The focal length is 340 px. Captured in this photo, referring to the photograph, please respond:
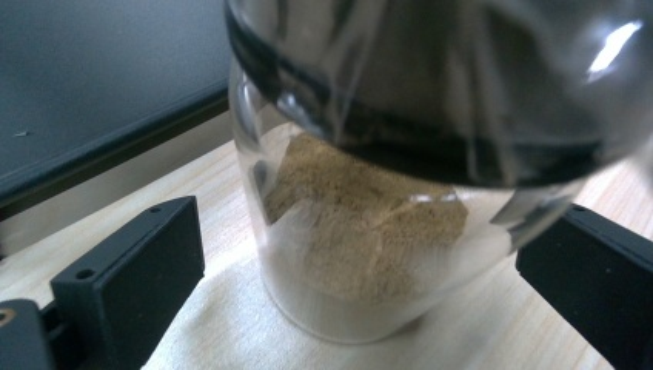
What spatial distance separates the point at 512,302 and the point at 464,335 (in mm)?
20

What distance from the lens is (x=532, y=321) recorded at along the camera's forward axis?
98mm

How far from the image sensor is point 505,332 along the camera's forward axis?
0.313 feet

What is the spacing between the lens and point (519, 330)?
3.79 inches

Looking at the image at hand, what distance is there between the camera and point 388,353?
90mm

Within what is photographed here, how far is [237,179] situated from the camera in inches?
4.58

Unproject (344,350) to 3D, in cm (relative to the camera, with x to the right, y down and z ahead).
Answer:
(0.5, 4.4, 8.9)

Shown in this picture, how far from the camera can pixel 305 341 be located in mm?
89

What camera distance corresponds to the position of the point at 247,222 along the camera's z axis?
0.103 m

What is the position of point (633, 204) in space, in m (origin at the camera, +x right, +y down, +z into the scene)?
(0.114, 0.007, 0.124)

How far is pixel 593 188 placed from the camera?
127 millimetres

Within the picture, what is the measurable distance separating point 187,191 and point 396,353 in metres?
0.082

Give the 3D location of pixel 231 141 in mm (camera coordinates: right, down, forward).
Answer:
(-36, -17, 127)

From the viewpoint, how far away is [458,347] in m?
0.092
